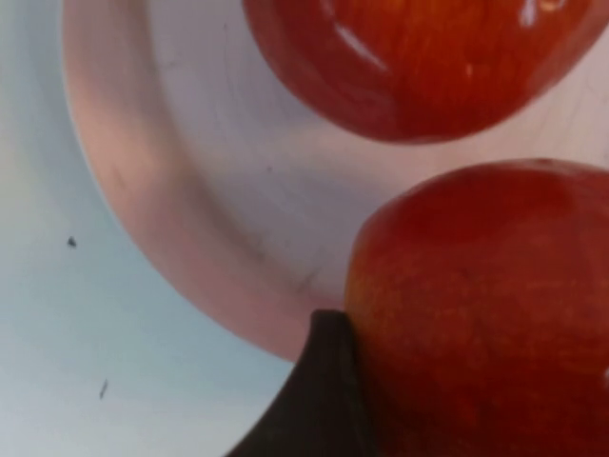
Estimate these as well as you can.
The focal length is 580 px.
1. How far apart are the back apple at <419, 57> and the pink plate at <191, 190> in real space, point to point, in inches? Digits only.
3.9
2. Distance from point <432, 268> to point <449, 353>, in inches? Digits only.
0.6
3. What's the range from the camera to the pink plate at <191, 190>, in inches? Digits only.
7.1
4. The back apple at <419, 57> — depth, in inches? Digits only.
4.0
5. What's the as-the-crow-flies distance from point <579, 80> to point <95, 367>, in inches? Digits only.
7.0
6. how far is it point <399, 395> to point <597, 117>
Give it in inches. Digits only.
4.7
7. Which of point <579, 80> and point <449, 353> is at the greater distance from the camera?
point <579, 80>
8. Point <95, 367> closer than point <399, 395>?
Nope.
